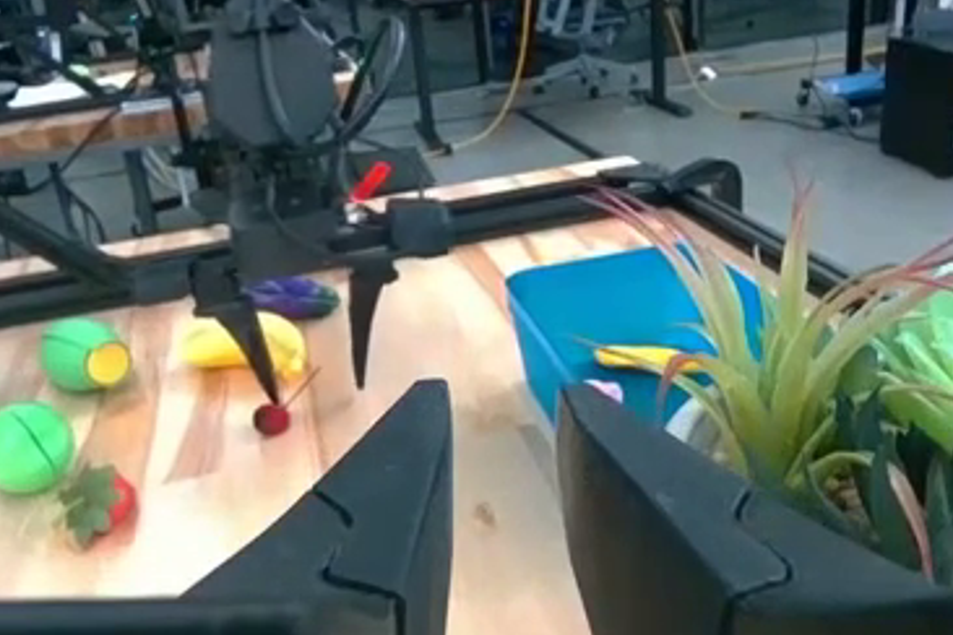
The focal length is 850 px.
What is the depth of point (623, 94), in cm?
466.5
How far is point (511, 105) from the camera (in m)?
4.624
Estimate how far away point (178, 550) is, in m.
0.412
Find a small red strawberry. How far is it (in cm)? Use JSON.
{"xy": [97, 498], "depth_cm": 42.2}
